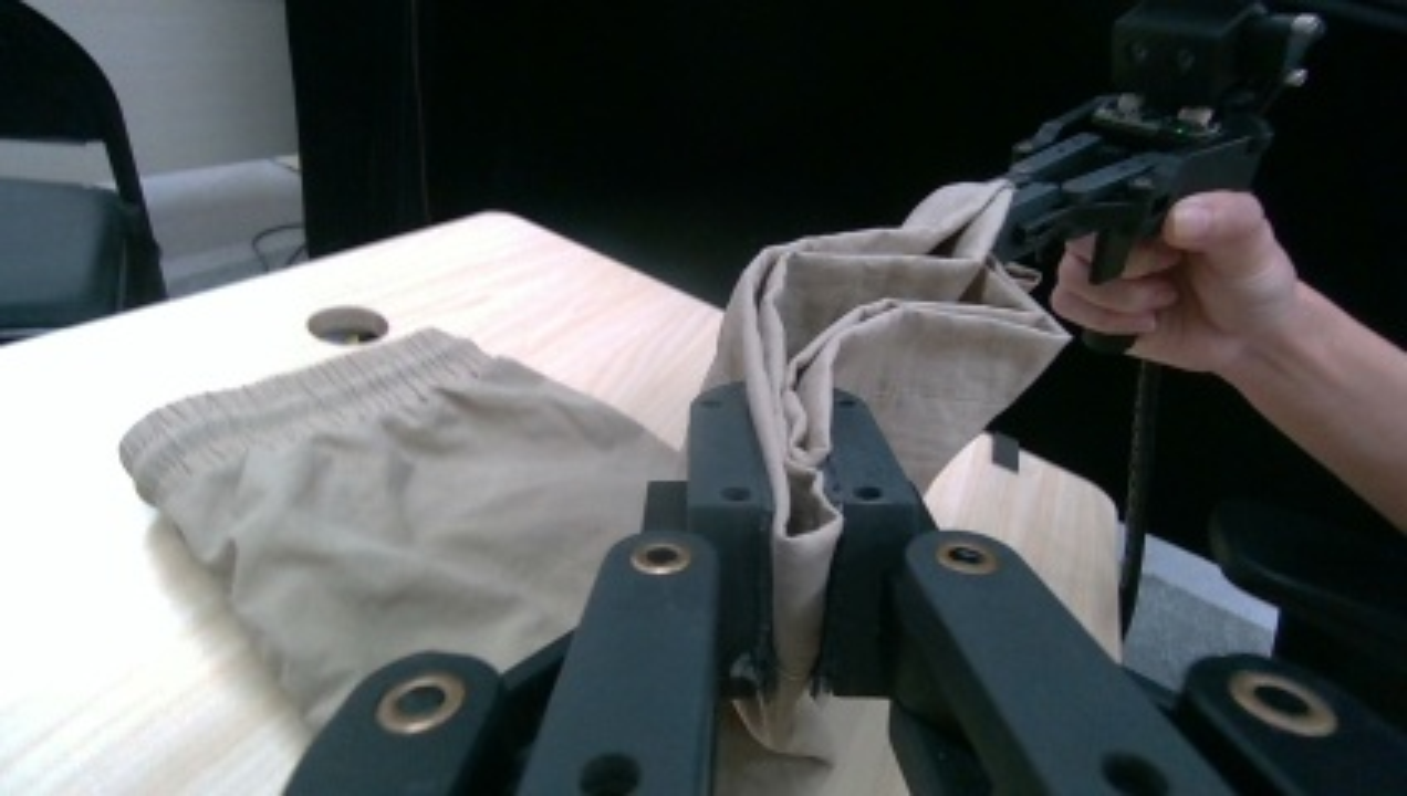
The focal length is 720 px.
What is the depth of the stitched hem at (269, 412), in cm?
34.0
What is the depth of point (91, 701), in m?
0.26
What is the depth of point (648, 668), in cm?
5.7
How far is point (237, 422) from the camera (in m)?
0.32
